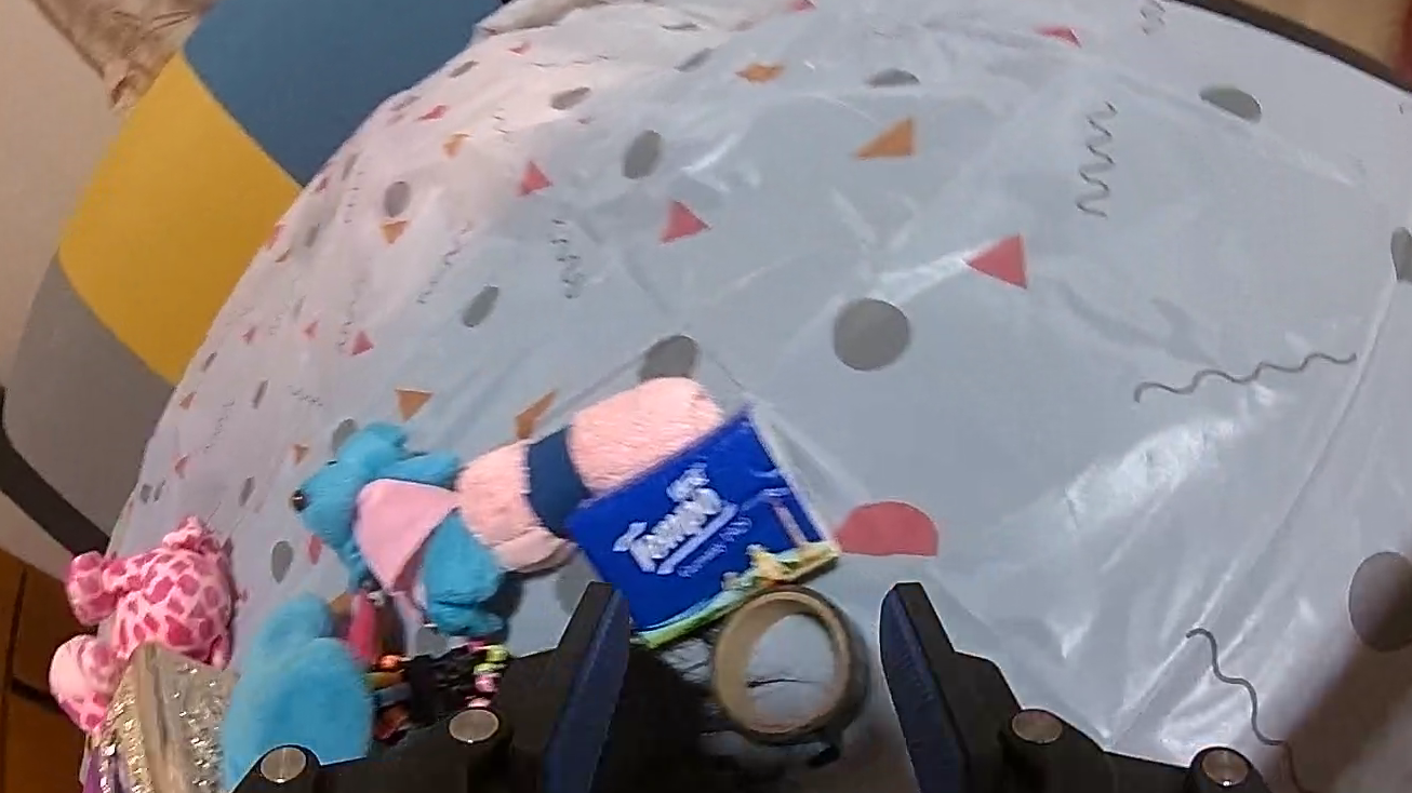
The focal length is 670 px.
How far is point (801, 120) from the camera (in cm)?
33.0
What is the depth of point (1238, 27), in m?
0.236
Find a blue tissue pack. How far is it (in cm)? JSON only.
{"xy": [662, 536], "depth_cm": 20.2}
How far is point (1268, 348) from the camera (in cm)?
17.2
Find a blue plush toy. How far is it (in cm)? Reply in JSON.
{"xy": [386, 507], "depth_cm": 27.3}
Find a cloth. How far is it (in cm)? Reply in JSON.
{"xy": [1106, 307], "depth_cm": 21.0}
